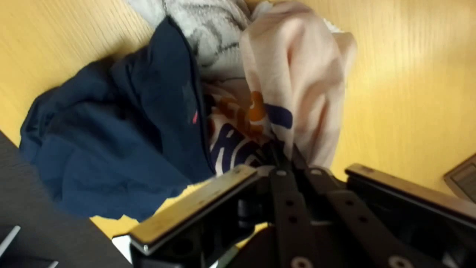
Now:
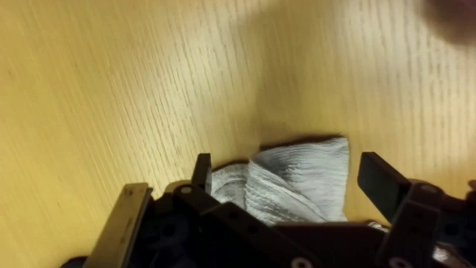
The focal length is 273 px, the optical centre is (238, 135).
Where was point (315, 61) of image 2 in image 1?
out of view
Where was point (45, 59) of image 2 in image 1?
out of view
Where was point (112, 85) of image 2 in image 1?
out of view
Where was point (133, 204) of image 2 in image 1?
on the gripper
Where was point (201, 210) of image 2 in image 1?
on the gripper
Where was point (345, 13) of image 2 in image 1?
out of view
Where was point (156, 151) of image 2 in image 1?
out of view
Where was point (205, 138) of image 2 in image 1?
out of view
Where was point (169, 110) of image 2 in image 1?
out of view
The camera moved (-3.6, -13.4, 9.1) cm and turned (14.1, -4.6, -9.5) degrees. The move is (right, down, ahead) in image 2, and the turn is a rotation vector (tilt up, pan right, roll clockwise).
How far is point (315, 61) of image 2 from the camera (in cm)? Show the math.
Match in image 1: out of view, so can't triangulate
Depth ≈ 19.3 cm
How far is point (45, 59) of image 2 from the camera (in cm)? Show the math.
Match in image 1: out of view, so can't triangulate
Depth ≈ 22.3 cm
